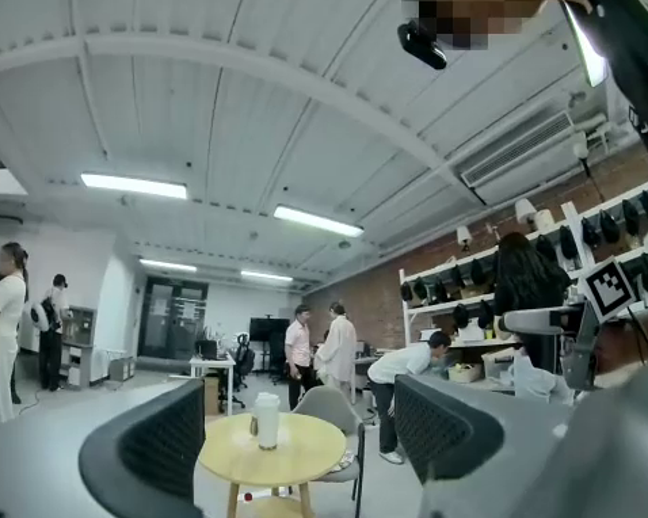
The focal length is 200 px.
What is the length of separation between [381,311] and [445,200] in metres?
2.29

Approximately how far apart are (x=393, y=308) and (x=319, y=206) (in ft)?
7.44

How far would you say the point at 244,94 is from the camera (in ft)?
4.63

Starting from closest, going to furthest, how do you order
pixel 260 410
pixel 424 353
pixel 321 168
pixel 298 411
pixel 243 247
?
pixel 260 410, pixel 298 411, pixel 424 353, pixel 321 168, pixel 243 247

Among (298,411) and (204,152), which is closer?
(298,411)

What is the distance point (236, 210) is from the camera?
2941 mm

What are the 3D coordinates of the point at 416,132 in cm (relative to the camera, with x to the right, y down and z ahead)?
(93.9, -127.7, 182.9)

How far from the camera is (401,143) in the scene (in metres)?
1.75

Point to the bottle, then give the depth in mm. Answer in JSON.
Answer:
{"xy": [266, 421], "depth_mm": 572}

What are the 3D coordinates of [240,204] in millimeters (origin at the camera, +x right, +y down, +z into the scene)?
(-1208, -822, 2825)

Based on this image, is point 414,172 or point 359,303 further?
point 359,303

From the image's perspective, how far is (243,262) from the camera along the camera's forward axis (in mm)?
4830

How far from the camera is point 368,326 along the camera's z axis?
13.541ft

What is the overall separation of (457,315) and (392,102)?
2.15 meters

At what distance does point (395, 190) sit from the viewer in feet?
8.76

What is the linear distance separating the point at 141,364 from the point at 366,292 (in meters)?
6.11

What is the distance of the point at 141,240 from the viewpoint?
3501 mm

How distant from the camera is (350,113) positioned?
148.5 cm
